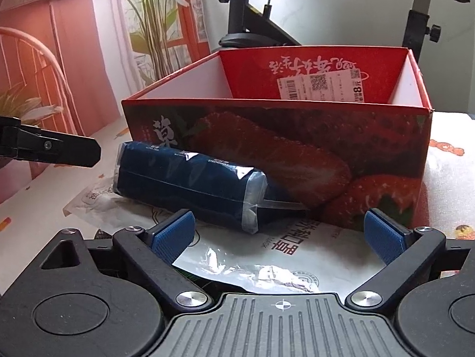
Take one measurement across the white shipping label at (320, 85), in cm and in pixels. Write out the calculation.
True size ≈ 13.0 cm
Edges: (278, 85), (362, 85)
Size in pixels = 362 - 278 = 84 px
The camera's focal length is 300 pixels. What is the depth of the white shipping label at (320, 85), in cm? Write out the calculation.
Distance = focal length × true size / size in pixels = 300 × 13.0 / 84 = 46.4 cm
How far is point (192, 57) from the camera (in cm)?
84.2
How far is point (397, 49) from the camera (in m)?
0.375
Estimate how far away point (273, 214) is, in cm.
20.4
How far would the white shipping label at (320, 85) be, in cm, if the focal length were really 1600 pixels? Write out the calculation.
Distance = focal length × true size / size in pixels = 1600 × 13.0 / 84 = 247.6 cm
